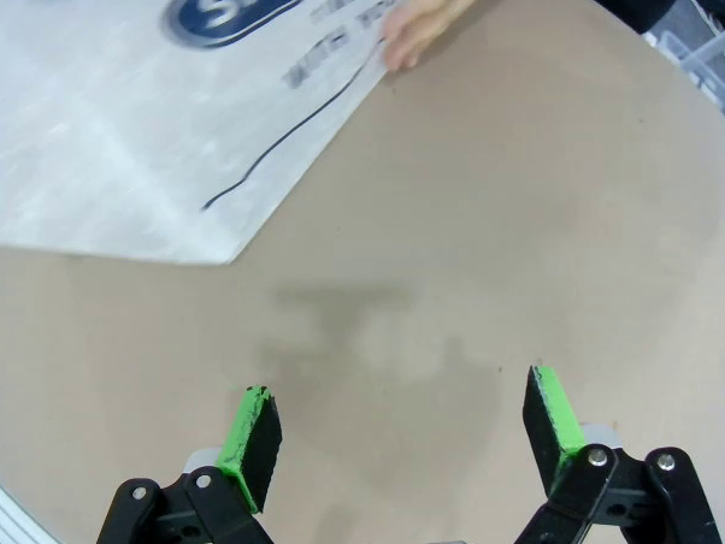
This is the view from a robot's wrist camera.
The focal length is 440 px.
How far does the spot at pixel (603, 479) sit from the person at (430, 25) in millimetres? Roughly is fine. Don't use digits.
Two hundred sixty-four millimetres.

Distance, the spot at pixel (596, 225) to the spot at pixel (442, 426) in millimetres? Roughly is fine. Don't use digits.
One hundred seventy-five millimetres.

What's the depth to the person at (430, 25) in millimetres? Roughly is fine. Don't use digits.
Two hundred forty-six millimetres.

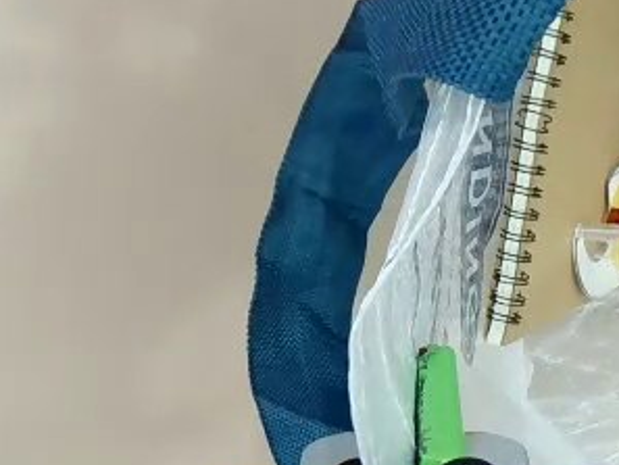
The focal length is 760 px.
How far does the spot at pixel (194, 380) sit from the spot at pixel (240, 351) in millimetres? Roughly is fine. Don't use digits.
Twenty-nine millimetres.

Distance, the spot at pixel (192, 451) to the spot at pixel (130, 453) in millimetres? Roughly is fine. Don't use digits.
Thirty-five millimetres.

What's the depth to the spot at pixel (130, 453) in millimetres? Roughly is fine. Don't use digits.
Three hundred ninety-six millimetres.

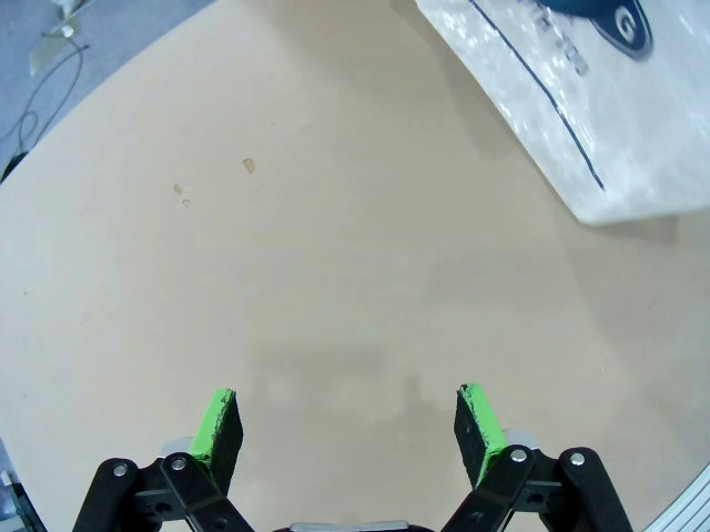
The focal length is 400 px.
How far does the spot at pixel (408, 368) sit from the spot at pixel (546, 407) in millimetres? Roughly is fine. Don't use digits.
Ninety-five millimetres.

Distance, the spot at pixel (122, 390) to the spot at pixel (696, 361) in millimetres? Roughly is fine. Don't use digits.
Four hundred thirty-four millimetres.

What's the depth to the spot at pixel (8, 237) in millimetres? Roughly is fine. Don't use digits.
Two hundred ninety-three millimetres.

